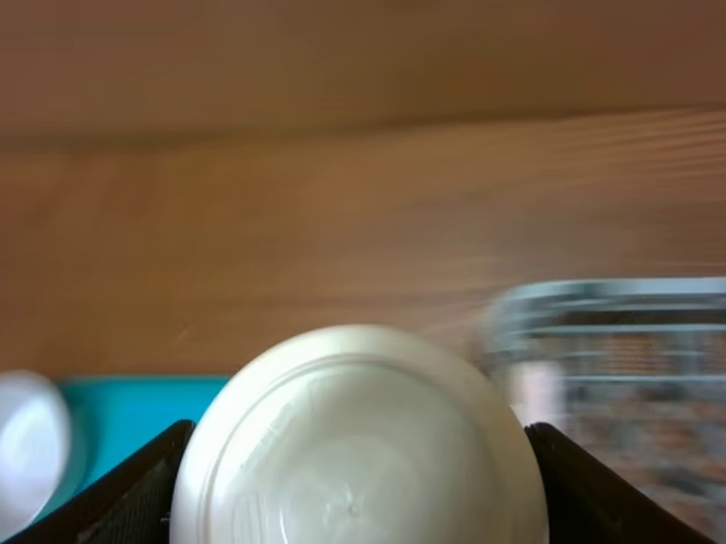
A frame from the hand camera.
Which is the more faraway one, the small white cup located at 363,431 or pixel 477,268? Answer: pixel 477,268
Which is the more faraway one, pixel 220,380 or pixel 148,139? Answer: pixel 148,139
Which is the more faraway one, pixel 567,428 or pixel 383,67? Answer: pixel 383,67
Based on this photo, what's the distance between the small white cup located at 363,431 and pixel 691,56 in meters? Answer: ~0.437 m
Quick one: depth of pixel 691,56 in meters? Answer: ~0.375 m
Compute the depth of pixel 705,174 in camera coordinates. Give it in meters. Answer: ~0.387 m
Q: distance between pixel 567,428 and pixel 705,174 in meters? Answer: ~0.230 m
